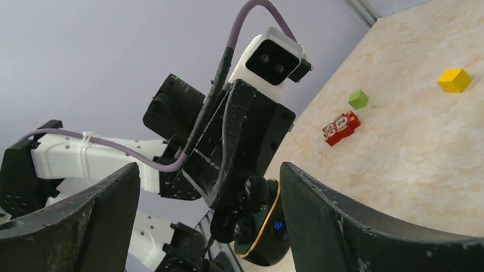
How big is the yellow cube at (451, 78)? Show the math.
Actual size ≈ 3.6 cm
Endpoints: (445, 71), (463, 90)
Apparent size = √((463 - 445)² + (90 - 71)²) = 26 px
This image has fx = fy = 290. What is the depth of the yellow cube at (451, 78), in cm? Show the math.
Distance = focal length × actual size / apparent size = 290 × 3.6 / 26 = 40.2 cm
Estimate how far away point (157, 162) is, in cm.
37.5
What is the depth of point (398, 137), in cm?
45.5
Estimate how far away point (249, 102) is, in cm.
26.3
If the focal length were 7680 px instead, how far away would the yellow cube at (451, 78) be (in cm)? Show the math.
Distance = focal length × actual size / apparent size = 7680 × 3.6 / 26 = 1063.4 cm
